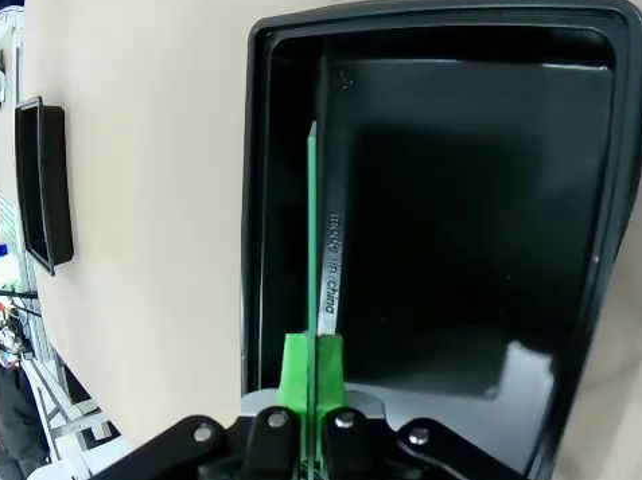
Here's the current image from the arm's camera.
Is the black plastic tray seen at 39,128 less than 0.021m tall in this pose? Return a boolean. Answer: false
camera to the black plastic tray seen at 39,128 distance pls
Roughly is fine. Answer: 0.42m
